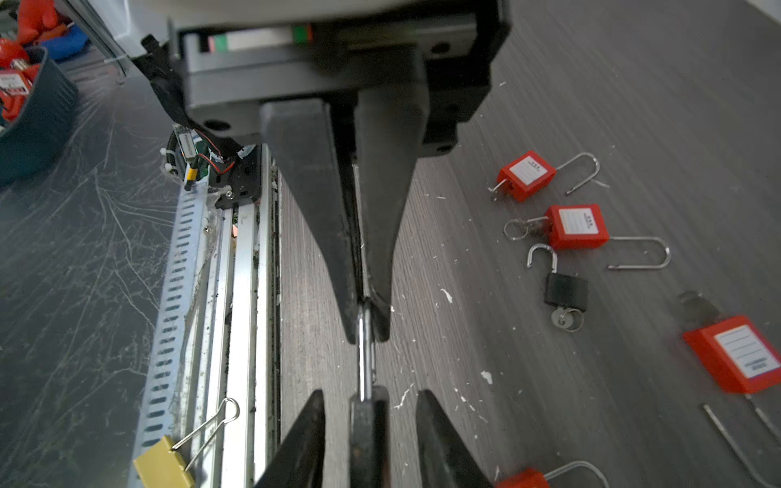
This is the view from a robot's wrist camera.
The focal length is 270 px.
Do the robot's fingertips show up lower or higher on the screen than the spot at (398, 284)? Lower
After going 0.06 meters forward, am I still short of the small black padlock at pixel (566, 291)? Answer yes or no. Yes
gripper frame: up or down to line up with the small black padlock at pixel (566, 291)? Down
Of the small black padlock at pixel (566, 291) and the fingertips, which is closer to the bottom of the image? The fingertips
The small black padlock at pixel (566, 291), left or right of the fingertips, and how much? Right: 18 centimeters
